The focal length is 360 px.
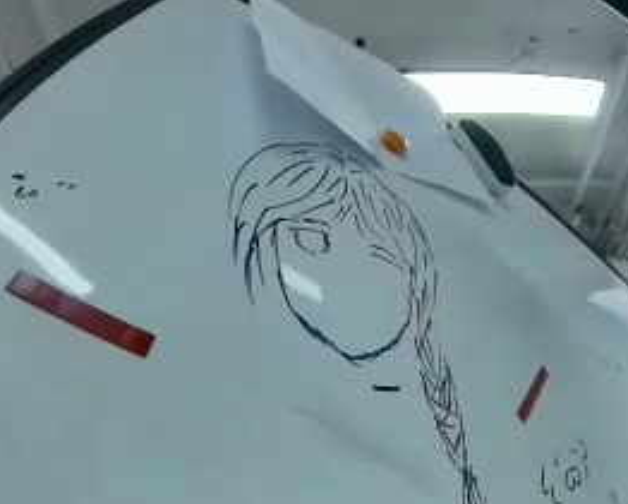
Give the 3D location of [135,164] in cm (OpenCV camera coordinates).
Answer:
(-9.5, -4.8, 19.9)

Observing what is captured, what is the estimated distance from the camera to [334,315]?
7.71 inches

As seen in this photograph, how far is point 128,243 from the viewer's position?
6.64 inches

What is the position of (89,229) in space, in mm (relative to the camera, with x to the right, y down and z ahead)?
(-101, -13, 164)

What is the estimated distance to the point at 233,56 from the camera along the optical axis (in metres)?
0.320

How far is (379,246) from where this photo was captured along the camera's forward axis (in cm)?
25.3

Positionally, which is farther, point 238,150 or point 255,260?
point 238,150

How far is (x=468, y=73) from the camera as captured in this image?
4.841 ft

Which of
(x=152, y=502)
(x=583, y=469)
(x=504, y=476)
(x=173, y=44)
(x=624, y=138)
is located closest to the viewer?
(x=152, y=502)

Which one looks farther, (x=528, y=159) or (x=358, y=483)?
(x=528, y=159)

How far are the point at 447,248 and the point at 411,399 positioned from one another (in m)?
0.157

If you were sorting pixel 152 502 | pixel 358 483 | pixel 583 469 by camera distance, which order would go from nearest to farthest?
pixel 152 502 → pixel 358 483 → pixel 583 469

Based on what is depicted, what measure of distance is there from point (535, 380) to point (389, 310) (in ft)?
0.506

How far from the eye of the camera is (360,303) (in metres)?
0.211

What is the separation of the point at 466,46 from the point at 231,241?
2.462 metres

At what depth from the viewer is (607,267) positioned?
0.627 m

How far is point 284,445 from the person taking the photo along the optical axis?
139 millimetres

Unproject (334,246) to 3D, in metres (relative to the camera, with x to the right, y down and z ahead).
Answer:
(0.012, -0.004, 0.231)

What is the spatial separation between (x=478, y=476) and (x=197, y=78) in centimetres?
33.1

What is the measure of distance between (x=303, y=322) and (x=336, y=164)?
0.492 feet

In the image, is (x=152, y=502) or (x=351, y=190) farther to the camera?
(x=351, y=190)

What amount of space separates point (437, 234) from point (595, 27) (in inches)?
99.61

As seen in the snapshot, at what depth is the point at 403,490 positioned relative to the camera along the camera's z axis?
14.4 cm
